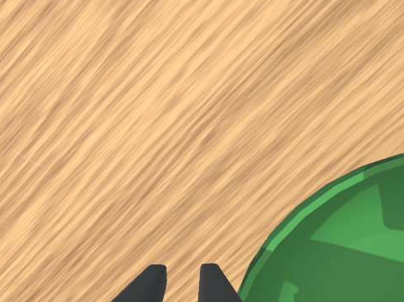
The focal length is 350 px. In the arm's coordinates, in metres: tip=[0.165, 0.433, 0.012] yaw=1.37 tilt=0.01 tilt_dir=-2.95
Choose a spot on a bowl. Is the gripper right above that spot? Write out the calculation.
Bowl: at (376, 271)
Where the gripper would land: (197, 197)
Error right in the picture: about 0.103 m
Error up in the picture: about -0.046 m
Picture right, in the arm's axes = (cos(yaw), sin(yaw)) = (cos(1.37), sin(1.37)) = (0.199, 0.980)
Picture up, in the arm's axes = (-sin(yaw), cos(yaw)) = (-0.980, 0.199)
Move = error right * picture right + error up * picture up = 0.103 * (0.199, 0.980) + (-0.046) * (-0.980, 0.199) = (0.066, 0.092) m
Goal = tip + move = (0.165, 0.433) + (0.066, 0.092) = (0.231, 0.525) m
Length of the move = sqrt(0.066^2 + 0.092^2) = 0.113 m
Lined up (within 0.02 m)? 0.113 >= 0.02, so no
